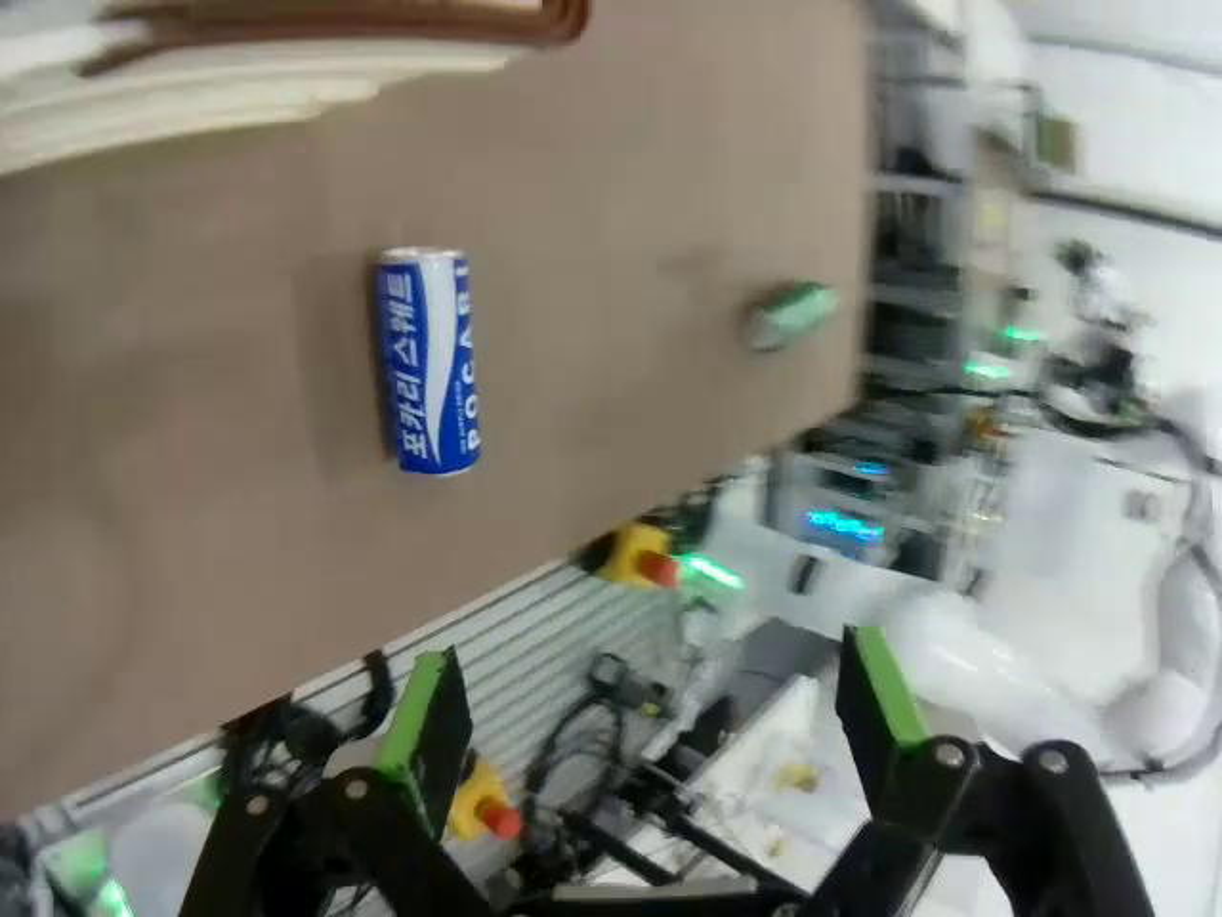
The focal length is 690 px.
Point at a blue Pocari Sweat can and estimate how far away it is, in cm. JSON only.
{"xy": [422, 281], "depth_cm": 36.0}
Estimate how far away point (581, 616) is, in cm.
85.2
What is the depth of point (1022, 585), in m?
3.41
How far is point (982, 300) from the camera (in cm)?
212.1
